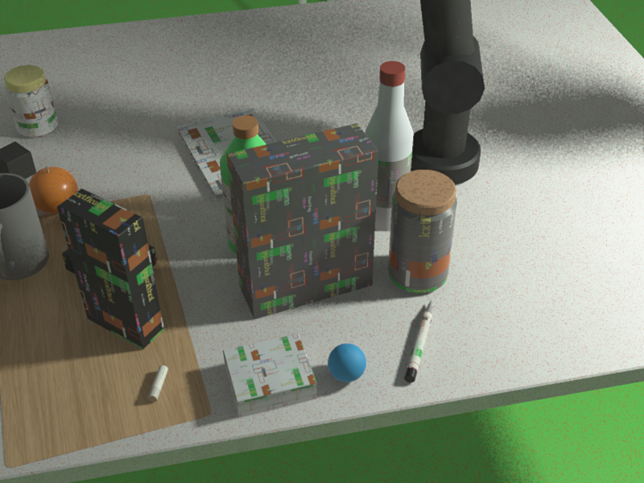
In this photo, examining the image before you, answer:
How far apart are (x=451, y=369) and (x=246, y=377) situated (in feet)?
0.76

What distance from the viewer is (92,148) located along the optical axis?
4.285 ft

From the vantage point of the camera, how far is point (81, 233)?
93.5cm

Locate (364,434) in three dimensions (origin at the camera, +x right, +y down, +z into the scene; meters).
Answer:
(0.085, 0.389, 1.769)

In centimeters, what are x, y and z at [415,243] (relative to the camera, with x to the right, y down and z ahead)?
(10.9, 0.2, 101.8)

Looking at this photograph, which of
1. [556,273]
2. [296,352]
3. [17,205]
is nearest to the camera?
[296,352]

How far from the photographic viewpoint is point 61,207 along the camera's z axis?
3.048ft

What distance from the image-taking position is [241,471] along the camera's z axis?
5.602 ft

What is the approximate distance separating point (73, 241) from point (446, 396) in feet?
1.45

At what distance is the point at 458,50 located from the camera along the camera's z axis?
1112 millimetres

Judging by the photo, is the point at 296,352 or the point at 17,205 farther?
the point at 17,205

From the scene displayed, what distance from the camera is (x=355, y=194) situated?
38.50 inches

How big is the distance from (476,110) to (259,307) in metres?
0.54

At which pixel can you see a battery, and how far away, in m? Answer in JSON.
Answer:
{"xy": [158, 383], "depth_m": 0.964}

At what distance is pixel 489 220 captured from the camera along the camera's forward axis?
1.18m

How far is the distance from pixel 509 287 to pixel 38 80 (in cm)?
73.1

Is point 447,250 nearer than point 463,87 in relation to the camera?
Yes

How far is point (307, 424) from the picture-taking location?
0.94m

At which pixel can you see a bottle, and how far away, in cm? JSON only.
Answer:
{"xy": [390, 138], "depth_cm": 106.7}
